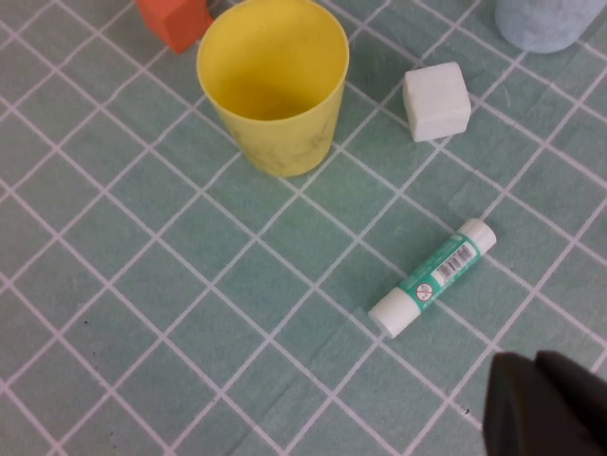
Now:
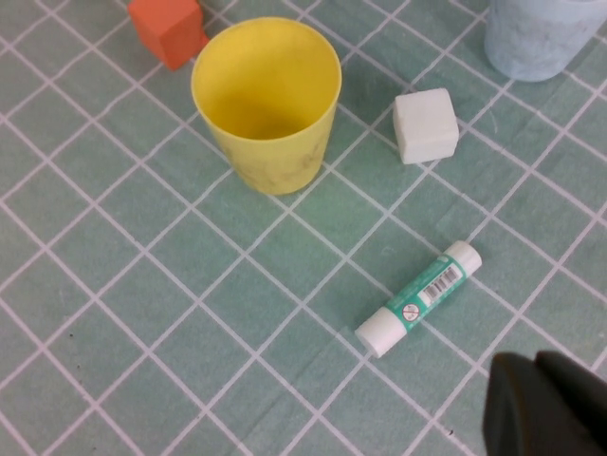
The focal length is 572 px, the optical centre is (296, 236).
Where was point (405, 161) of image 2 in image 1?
[416, 139]
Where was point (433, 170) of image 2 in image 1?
[445, 147]
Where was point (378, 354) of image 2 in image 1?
[392, 335]
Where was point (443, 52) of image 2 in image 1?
[453, 25]
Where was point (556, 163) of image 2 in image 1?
[571, 136]
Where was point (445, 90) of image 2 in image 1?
[456, 64]
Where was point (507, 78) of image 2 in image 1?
[520, 50]
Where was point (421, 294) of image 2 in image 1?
[435, 274]
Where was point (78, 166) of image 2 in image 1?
[87, 154]
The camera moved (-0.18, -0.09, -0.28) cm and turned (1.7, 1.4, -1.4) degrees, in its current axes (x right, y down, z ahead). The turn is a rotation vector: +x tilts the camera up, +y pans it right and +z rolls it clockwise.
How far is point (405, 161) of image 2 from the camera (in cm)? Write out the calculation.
Same point in image 1: (416, 139)
Lens distortion: small
Without the rotation = (416, 139) rotated by (-1.7, -1.4, 1.4) degrees = (403, 160)
Shift in x = 403 - 405 = -2 px, too small to triangulate
Depth by eye: about 37.2 cm
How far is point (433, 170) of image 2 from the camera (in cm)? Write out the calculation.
Same point in image 1: (445, 147)
Lens distortion: small
Without the rotation = (445, 147) rotated by (-1.7, -1.4, 1.4) degrees = (431, 168)
Shift in x = 431 - 433 = -2 px, too small to triangulate
Depth by eye: about 37.3 cm
